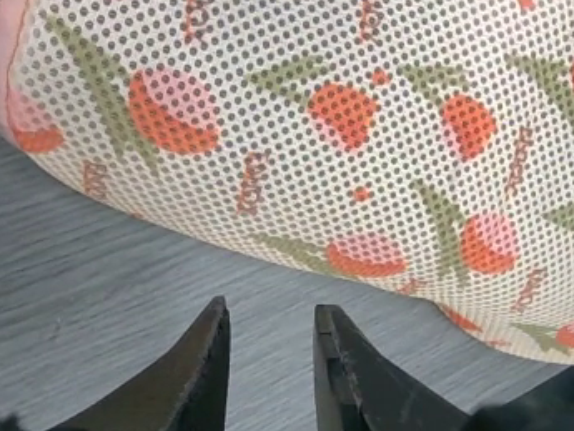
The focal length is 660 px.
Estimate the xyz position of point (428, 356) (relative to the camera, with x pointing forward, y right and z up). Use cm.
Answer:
(29.5, 6.4, -6.4)

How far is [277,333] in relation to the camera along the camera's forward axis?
261mm

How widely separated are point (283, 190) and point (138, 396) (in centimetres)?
12.0

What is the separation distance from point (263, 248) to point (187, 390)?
13.2 cm

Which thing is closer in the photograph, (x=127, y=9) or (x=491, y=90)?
(x=127, y=9)

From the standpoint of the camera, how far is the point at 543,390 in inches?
13.01

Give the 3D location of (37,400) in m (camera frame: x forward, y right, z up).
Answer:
(0.223, -0.086, -0.064)

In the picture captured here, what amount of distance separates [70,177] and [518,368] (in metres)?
0.233

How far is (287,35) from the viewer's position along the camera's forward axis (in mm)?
190

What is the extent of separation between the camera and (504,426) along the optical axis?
3.6cm

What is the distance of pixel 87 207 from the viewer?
226 mm

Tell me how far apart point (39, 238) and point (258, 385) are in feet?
0.333

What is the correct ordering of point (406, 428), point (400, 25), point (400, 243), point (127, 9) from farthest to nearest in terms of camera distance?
point (400, 243) > point (400, 25) > point (127, 9) > point (406, 428)

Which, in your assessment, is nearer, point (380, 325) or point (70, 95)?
point (70, 95)

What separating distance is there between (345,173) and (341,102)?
0.073 ft

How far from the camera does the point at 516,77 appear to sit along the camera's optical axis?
0.215 meters

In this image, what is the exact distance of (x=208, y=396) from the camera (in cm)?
10.1

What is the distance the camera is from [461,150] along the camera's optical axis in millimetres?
215

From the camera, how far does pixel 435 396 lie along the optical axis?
90 millimetres

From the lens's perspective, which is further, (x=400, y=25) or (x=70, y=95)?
(x=400, y=25)

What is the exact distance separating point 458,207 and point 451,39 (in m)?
0.055

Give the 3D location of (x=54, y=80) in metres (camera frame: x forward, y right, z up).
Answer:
(0.174, -0.062, 0.036)

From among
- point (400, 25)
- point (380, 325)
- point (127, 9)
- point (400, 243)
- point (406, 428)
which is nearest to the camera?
point (406, 428)
